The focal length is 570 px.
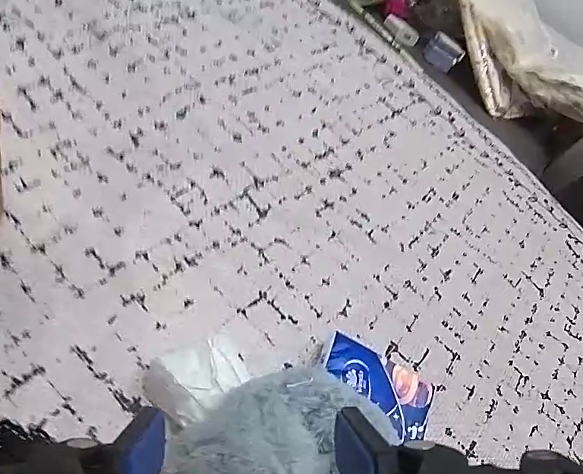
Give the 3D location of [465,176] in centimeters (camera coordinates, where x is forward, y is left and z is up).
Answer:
(53.4, -17.1, 6.1)

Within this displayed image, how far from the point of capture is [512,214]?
1.737 feet

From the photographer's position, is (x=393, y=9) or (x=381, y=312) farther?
(x=393, y=9)

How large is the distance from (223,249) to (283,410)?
13.5cm

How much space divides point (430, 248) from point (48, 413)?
0.993ft

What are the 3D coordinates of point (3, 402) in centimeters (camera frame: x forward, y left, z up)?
(22.8, 13.3, -7.5)

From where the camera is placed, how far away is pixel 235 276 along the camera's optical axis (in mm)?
327

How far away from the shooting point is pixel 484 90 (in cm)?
73.2

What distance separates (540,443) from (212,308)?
0.802ft

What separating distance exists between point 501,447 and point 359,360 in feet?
0.398

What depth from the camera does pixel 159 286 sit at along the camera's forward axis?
0.299 m

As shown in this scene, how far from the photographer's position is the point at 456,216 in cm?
48.7

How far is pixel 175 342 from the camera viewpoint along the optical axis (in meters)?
0.282

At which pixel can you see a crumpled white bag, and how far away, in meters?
[193, 375], 0.249 meters

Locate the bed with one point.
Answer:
(258, 143)

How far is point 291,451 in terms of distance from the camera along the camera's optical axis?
210 mm

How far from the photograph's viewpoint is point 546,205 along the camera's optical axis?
22.35 inches

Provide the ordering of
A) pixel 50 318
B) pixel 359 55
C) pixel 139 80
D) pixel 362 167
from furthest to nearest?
pixel 359 55, pixel 362 167, pixel 139 80, pixel 50 318

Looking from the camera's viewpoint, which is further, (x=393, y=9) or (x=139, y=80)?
(x=393, y=9)

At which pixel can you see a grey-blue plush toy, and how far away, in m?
(266,462), 0.205 m
